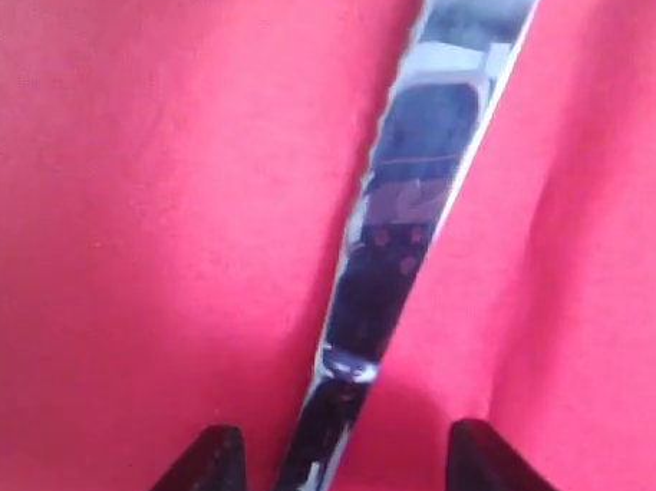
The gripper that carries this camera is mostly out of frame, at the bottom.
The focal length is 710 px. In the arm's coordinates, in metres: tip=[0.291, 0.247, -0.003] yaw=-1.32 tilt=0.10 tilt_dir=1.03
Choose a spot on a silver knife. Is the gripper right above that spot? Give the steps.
Silver knife: at (480, 3)
Where the gripper would land: (345, 469)
Gap right in the image: about 0.017 m
Gap up in the image: about 0.076 m
Image right, in the arm's axes = (cos(yaw), sin(yaw)) = (cos(-1.32), sin(-1.32)) = (0.248, -0.969)
Image up, in the arm's axes = (-sin(yaw), cos(yaw)) = (0.969, 0.248)
Move = gap right * image right + gap up * image up = 0.017 * (0.248, -0.969) + 0.076 * (0.969, 0.248) = (0.078, 0.002) m
Goal = tip + move = (0.291, 0.247) + (0.078, 0.002) = (0.369, 0.249) m
Length of the move = sqrt(0.078^2 + 0.002^2) = 0.078 m
Lined up (within 0.02 m)? 0.078 >= 0.02, so no
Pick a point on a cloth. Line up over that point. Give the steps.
Cloth: at (124, 144)
Where the gripper would land: (345, 469)
Gap right in the image: about -0.038 m
Gap up in the image: about 0.054 m
Image right, in the arm's axes = (cos(yaw), sin(yaw)) = (cos(-1.32), sin(-1.32)) = (0.248, -0.969)
Image up, in the arm's axes = (-sin(yaw), cos(yaw)) = (0.969, 0.248)
Move = gap right * image right + gap up * image up = -0.038 * (0.248, -0.969) + 0.054 * (0.969, 0.248) = (0.043, 0.050) m
Goal = tip + move = (0.291, 0.247) + (0.043, 0.050) = (0.334, 0.297) m
Length of the move = sqrt(0.043^2 + 0.050^2) = 0.066 m
Lined up already (within 0.02 m)? 0.066 >= 0.02, so no
